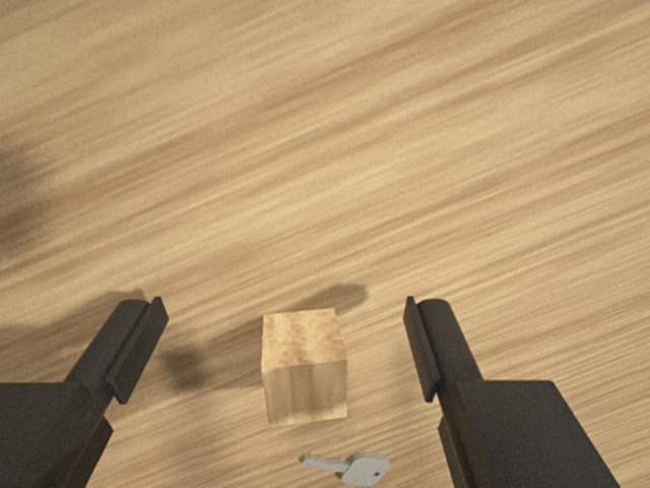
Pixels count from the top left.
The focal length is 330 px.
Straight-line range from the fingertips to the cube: 0.021 meters.
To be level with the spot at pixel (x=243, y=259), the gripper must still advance 0.017 meters.
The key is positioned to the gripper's right.
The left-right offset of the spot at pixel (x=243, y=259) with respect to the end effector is 0.017 meters to the left.
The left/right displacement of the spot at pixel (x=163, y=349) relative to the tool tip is 0.053 meters to the left.
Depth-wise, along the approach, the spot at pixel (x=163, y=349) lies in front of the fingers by 0.006 meters.
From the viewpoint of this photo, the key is 0.183 meters away.
